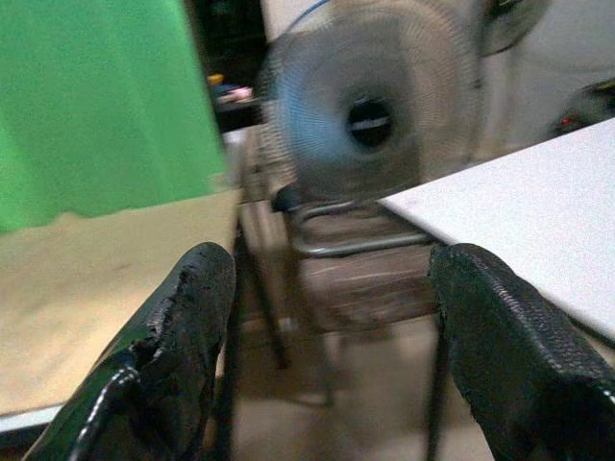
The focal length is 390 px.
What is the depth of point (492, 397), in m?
0.07
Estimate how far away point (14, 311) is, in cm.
37.1
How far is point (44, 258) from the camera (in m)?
0.46
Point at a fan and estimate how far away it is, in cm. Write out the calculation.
Position in the image: (342, 141)
Edges: (261, 101), (479, 101)
Apparent size = 479 - 261 = 218 px
Actual size ≈ 46.8 cm
Distance from the camera = focal length × actual size / apparent size = 390 × 46.8 / 218 = 83.7 cm
